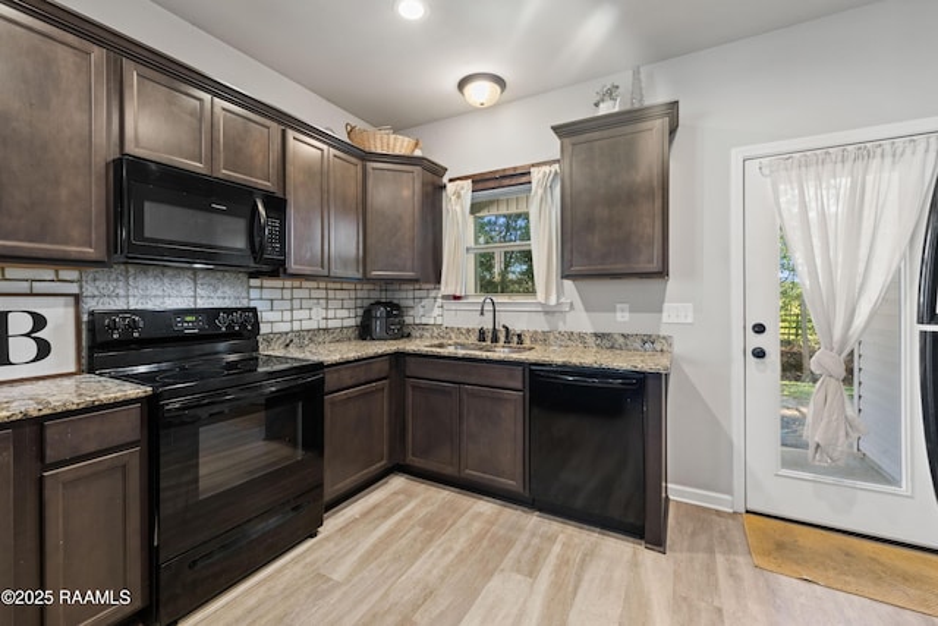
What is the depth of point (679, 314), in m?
2.648
